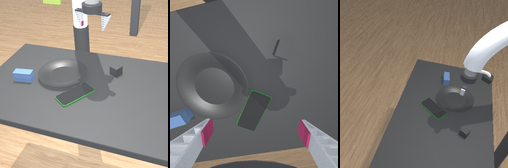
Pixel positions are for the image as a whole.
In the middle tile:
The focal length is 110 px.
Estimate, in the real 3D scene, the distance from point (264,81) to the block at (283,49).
112 millimetres
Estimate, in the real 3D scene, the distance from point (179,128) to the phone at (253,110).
283 millimetres
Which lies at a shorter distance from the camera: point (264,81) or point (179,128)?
Point (264,81)
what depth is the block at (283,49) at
258 millimetres
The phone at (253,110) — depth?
350 millimetres
